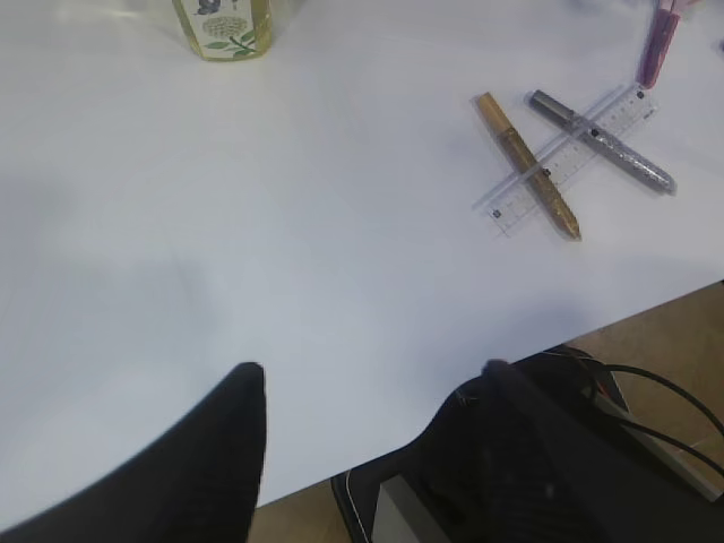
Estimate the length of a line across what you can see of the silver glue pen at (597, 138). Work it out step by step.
Physical size ≈ 12.8 cm
Opposite edges: (533, 95), (675, 191)
Size in the image = √((675 - 533)² + (191 - 95)²) = 171 px
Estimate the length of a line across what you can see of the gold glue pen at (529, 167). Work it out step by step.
Physical size ≈ 12.8 cm
Opposite edges: (480, 97), (579, 239)
Size in the image = √((579 - 480)² + (239 - 97)²) = 173 px
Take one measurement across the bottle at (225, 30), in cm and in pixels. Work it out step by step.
Physical size ≈ 5.8 cm
Opposite edges: (183, 30), (270, 30)
Size in the image = 270 - 183 = 87 px
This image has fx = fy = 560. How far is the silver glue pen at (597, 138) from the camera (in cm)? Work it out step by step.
Distance from the camera = focal length · physical size / size in the image = 560 · 12.8 / 171 = 41.9 cm
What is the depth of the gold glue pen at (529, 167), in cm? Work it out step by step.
Distance from the camera = focal length · physical size / size in the image = 560 · 12.8 / 173 = 41.4 cm
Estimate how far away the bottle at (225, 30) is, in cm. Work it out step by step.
Distance from the camera = focal length · physical size / size in the image = 560 · 5.8 / 87 = 37.3 cm
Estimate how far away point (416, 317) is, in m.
0.394
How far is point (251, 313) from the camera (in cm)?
38.3
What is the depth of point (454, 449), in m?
0.777
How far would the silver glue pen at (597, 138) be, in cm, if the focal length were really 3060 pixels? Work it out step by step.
Distance from the camera = focal length · physical size / size in the image = 3060 · 12.8 / 171 = 229.1 cm
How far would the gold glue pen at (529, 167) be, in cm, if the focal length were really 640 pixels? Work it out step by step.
Distance from the camera = focal length · physical size / size in the image = 640 · 12.8 / 173 = 47.4 cm
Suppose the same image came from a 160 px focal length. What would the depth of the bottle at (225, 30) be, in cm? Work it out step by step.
Distance from the camera = focal length · physical size / size in the image = 160 · 5.8 / 87 = 10.7 cm
